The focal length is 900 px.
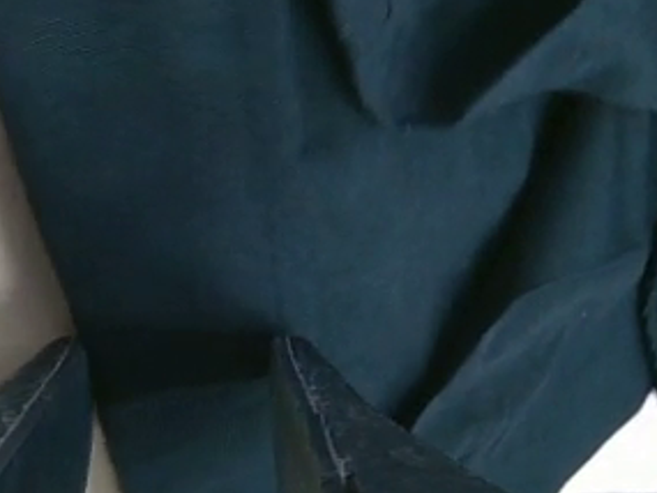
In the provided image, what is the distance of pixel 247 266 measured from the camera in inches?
5.92

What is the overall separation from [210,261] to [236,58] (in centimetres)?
3.3

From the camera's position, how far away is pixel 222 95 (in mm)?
135

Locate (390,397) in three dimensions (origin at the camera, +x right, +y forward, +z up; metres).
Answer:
(0.013, 0.198, -0.033)

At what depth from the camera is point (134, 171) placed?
0.429 ft

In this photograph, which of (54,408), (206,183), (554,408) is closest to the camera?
(54,408)

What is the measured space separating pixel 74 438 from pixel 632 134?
0.530 feet

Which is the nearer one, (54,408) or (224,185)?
(54,408)

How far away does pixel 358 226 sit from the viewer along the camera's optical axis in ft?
0.56

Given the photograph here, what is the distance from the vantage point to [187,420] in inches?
6.26

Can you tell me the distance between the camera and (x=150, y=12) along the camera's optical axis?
0.405 ft

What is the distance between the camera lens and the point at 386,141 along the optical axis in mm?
172

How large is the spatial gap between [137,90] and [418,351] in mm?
98

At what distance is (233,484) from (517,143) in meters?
0.10

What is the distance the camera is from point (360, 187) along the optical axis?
168 mm

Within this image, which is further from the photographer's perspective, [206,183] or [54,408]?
[206,183]

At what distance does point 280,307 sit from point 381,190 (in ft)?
0.10

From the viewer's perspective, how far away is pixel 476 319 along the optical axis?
0.21 m

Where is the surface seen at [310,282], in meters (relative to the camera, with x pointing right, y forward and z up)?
(-0.004, 0.165, -0.006)

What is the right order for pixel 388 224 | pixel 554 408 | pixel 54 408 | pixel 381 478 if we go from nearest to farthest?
pixel 381 478, pixel 54 408, pixel 388 224, pixel 554 408

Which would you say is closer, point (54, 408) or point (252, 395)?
point (54, 408)

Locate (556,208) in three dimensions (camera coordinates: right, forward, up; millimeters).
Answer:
(51, 213, 9)
